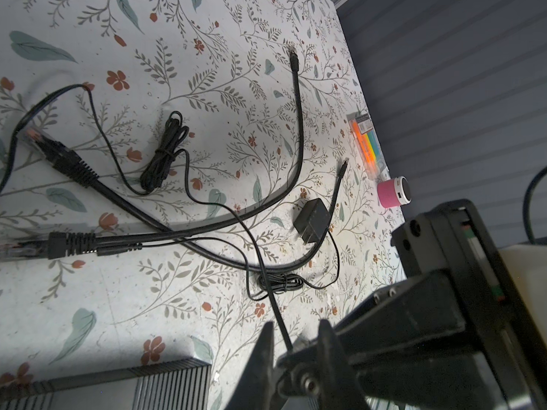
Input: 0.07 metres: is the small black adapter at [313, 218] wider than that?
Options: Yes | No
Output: No
